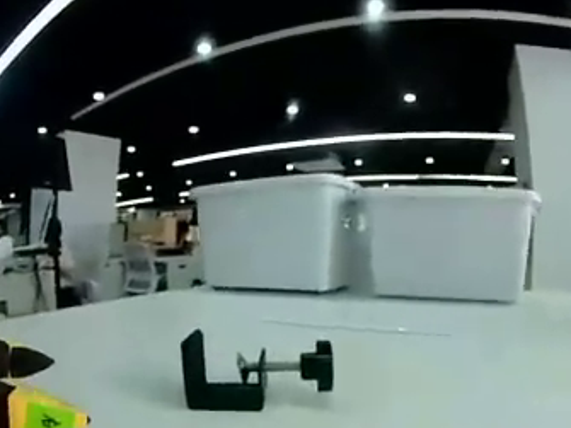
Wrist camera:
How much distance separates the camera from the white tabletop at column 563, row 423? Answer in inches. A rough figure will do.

6 inches.

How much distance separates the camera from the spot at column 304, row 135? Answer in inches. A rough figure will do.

203 inches.

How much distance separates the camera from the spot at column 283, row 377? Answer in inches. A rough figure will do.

11 inches.

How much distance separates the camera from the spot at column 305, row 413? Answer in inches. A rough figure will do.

9 inches.

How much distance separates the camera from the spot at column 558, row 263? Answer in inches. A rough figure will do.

81 inches.

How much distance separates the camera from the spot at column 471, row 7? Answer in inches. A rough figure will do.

94 inches.

